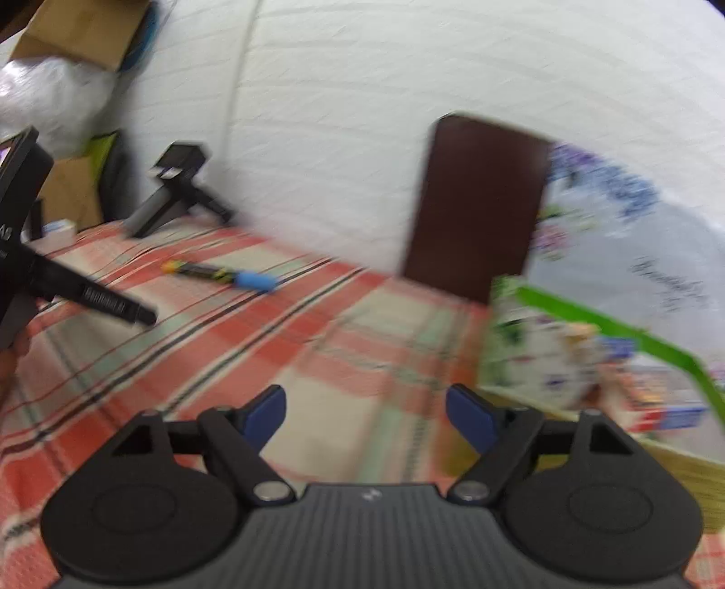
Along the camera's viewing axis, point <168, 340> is twenty-three centimetres out.
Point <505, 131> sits thirty-eight centimetres from the camera.
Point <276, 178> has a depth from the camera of fifty-two centimetres.
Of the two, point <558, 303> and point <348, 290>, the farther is point <348, 290>.
